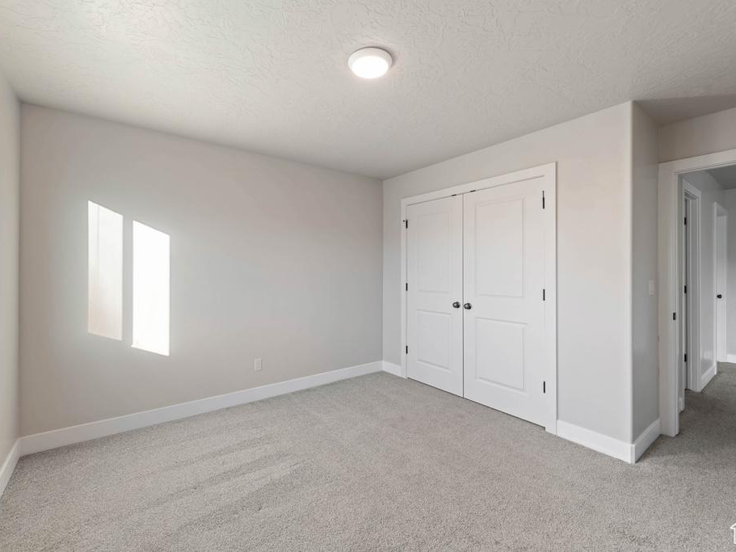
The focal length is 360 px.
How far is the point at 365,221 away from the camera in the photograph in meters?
4.56

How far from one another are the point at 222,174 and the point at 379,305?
7.94 ft

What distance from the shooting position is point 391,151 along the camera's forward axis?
142 inches

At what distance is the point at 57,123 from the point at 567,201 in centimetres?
393

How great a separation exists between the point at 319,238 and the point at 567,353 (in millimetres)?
2648

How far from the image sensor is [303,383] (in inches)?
156

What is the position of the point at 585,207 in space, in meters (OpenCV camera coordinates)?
(1.64, -0.52, 2.84)

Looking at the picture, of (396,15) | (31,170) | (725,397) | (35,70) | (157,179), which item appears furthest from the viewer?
(725,397)

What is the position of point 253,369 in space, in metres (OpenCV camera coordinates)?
(-1.16, 0.95, 3.61)

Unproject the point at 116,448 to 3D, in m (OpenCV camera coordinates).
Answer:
(-1.87, 1.28, 2.61)

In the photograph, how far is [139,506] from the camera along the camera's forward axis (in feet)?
6.51

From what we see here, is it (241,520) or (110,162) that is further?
(110,162)

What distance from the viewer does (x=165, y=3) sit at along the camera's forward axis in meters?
1.57

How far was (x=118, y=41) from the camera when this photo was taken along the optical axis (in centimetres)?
182

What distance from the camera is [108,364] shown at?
9.20 feet

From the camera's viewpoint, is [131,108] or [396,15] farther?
[131,108]

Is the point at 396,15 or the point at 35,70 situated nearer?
the point at 396,15

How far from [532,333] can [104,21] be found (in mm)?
3518

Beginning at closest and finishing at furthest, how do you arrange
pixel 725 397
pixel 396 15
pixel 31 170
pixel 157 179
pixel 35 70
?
pixel 396 15 < pixel 35 70 < pixel 31 170 < pixel 157 179 < pixel 725 397

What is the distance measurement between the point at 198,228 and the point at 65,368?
147 centimetres

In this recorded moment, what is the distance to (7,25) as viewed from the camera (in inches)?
66.7

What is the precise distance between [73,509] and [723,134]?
15.9 feet

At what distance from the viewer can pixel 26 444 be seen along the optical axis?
2475 millimetres
